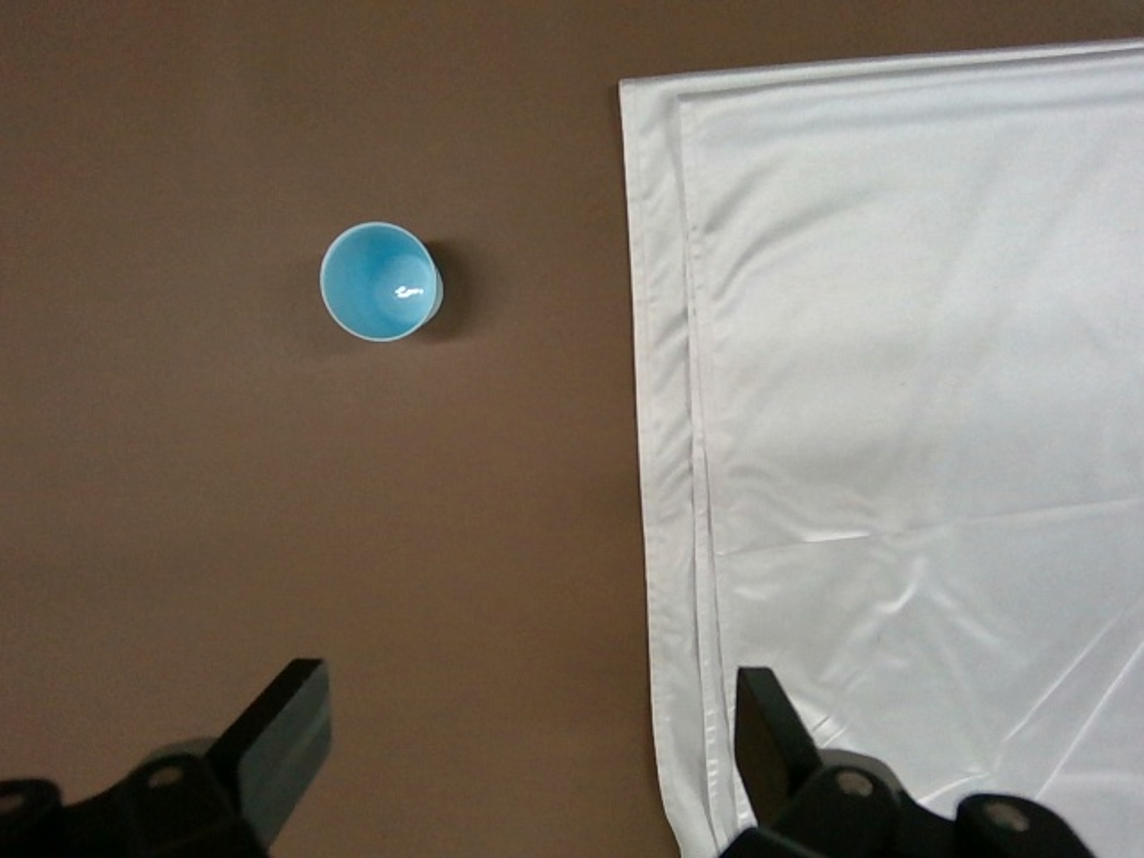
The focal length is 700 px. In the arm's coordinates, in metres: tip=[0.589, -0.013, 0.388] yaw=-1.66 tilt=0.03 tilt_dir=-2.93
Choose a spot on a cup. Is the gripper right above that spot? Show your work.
Cup: pixel (383, 290)
Going straight down, the gripper lands at: (560, 458)
Error right in the picture ≈ -0.130 m
Error up in the picture ≈ 0.132 m
Picture right, in the arm's axes = (cos(yaw), sin(yaw)) = (cos(-1.66), sin(-1.66)) = (-0.089, -0.996)
Picture up, in the arm's axes = (-sin(yaw), cos(yaw)) = (0.996, -0.089)
Move = error right · picture right + error up · picture up = -0.130 · (-0.089, -0.996) + 0.132 · (0.996, -0.089) = (0.143, 0.118) m
New position = tip + move = (0.589, -0.013) + (0.143, 0.118) = (0.732, 0.105) m
Distance to move = √(0.143² + 0.118²) = 0.185 m
Lined up (within 0.02 m)? 0.185 ≥ 0.02, so no
